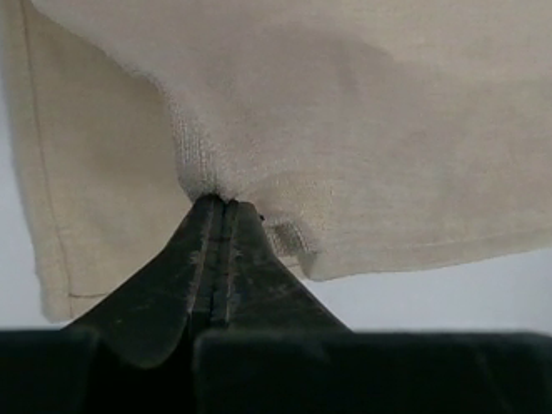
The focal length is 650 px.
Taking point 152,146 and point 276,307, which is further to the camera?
point 152,146

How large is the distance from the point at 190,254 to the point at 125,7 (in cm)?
15.4

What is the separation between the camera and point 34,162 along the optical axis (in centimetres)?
24.7

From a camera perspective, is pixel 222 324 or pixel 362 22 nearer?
pixel 222 324

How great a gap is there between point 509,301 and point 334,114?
7.57 inches

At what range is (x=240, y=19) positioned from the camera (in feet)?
0.82

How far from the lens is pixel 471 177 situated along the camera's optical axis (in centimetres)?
33.0

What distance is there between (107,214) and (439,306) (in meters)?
0.20

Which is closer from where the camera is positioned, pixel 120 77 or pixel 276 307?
pixel 276 307

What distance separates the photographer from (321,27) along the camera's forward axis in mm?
265

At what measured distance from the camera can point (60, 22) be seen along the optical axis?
22.5 cm

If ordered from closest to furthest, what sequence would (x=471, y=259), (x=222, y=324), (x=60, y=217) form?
(x=222, y=324)
(x=60, y=217)
(x=471, y=259)

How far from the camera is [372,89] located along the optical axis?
287 millimetres

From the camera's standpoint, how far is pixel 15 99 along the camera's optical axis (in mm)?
234

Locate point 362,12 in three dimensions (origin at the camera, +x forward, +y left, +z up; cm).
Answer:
(27.0, -3.7, 8.2)

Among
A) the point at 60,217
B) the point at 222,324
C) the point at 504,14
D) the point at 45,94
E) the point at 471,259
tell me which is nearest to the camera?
the point at 222,324

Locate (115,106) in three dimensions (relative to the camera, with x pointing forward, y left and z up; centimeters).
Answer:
(25.0, 6.3, 3.9)

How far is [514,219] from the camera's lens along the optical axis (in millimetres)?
361

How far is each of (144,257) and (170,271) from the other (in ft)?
0.62

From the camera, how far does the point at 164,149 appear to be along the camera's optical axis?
266 mm

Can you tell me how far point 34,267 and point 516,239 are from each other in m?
0.25

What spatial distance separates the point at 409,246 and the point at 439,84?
0.276 feet

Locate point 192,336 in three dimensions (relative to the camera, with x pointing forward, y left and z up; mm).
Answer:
(76, 10, -15)
